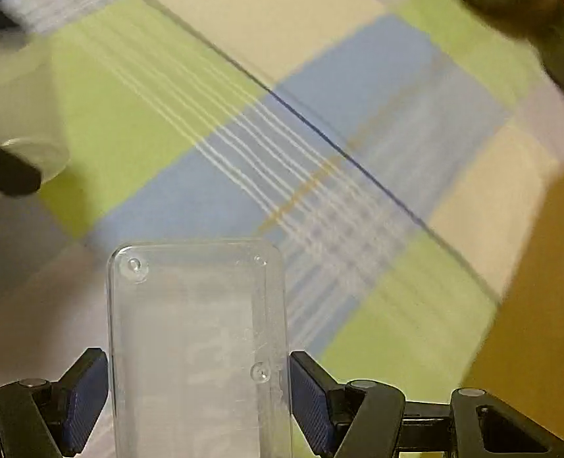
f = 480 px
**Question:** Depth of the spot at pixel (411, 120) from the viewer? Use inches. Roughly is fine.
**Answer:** About 13in.

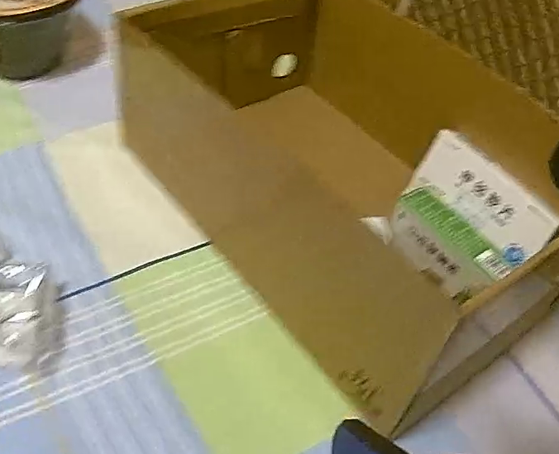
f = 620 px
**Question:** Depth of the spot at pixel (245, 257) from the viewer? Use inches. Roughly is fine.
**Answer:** About 16in.

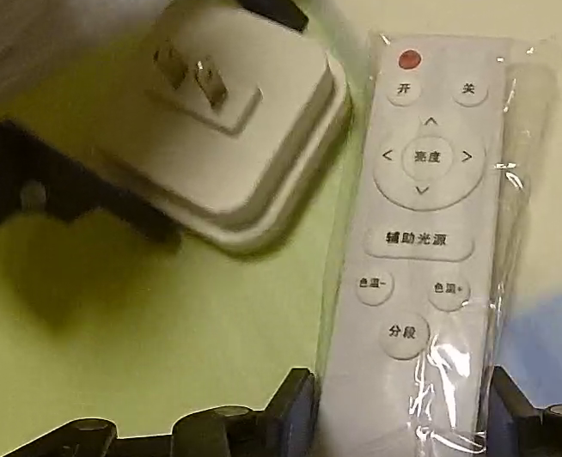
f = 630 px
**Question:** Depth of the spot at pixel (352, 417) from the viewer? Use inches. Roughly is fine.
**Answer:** About 6in.

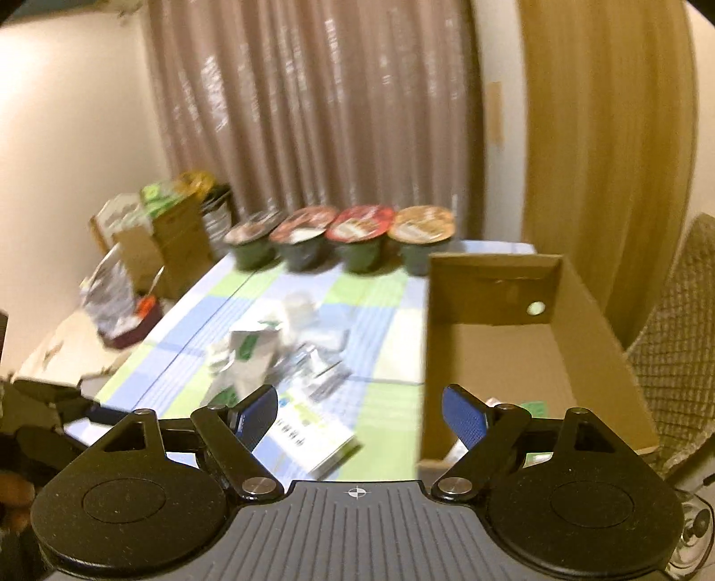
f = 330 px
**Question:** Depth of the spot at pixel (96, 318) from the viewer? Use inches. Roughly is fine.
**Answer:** About 40in.

